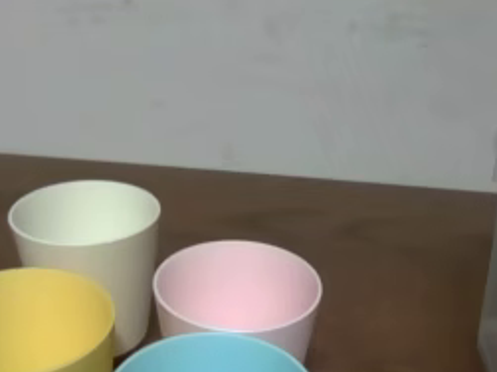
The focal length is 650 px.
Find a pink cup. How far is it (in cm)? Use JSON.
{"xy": [232, 285], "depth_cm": 33.5}
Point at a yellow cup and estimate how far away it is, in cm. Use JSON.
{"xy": [12, 333], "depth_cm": 29.6}
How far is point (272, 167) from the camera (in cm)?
61.0
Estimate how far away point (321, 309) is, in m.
0.43
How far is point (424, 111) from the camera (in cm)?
57.8
